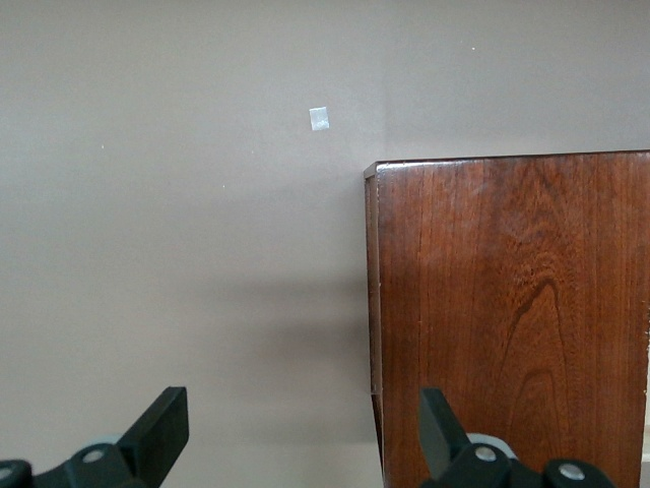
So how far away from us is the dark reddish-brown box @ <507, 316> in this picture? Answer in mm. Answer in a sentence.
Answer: The estimated depth of the dark reddish-brown box @ <507, 316> from the camera is 368mm.
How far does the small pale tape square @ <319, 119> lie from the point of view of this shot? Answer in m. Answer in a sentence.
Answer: The small pale tape square @ <319, 119> lies at roughly 0.546m from the camera.
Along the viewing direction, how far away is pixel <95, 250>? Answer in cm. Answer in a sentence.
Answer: In camera coordinates, pixel <95, 250> has a depth of 58.1cm.
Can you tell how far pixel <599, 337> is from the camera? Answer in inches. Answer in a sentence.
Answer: Seen from the camera, pixel <599, 337> lies at a depth of 14.5in.
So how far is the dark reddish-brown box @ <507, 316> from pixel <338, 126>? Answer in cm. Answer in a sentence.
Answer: The straight-line distance between the dark reddish-brown box @ <507, 316> and pixel <338, 126> is 33.2cm.
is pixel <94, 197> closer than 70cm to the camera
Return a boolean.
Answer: true
